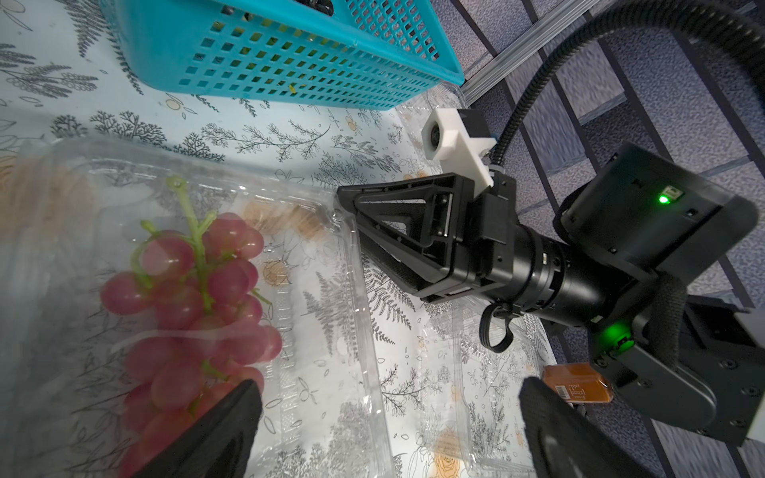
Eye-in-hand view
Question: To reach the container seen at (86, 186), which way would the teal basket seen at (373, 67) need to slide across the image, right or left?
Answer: Left

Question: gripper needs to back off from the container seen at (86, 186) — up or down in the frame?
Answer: Down

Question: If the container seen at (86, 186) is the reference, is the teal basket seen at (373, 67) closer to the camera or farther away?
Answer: Farther

